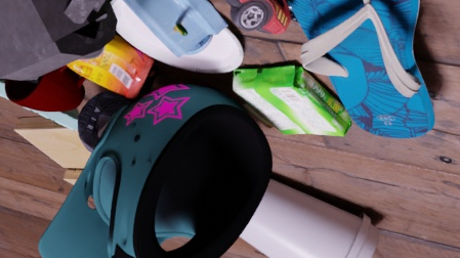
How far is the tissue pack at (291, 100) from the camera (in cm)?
103.9
